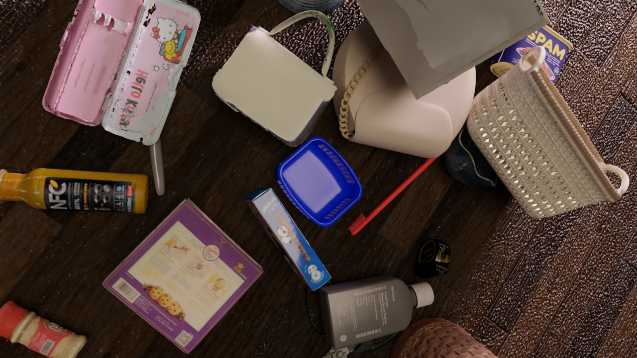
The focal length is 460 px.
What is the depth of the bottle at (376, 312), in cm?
69.2
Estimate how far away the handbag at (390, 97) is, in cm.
68.5
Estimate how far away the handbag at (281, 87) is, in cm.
64.2
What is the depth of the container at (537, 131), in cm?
70.2
